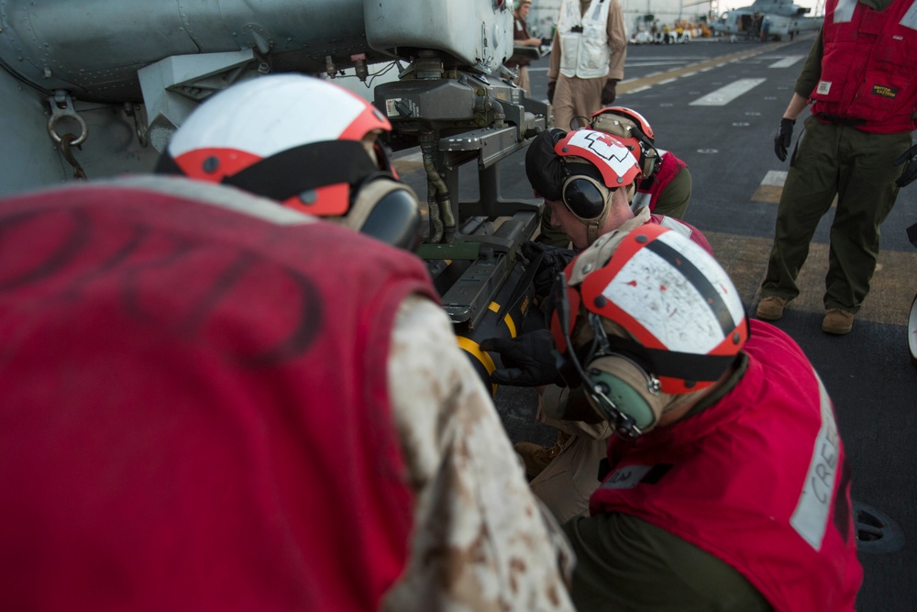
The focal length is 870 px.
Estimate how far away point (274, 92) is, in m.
0.920
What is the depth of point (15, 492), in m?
0.619
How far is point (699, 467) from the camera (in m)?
1.144
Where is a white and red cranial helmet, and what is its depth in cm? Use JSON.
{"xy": [299, 153], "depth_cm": 88.4}
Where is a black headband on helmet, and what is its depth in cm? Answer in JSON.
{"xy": [296, 170], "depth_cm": 87.9}
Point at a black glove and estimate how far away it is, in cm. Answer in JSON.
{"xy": [524, 359], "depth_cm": 151.0}
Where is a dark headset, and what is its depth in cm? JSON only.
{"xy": [600, 381], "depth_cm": 114.6}
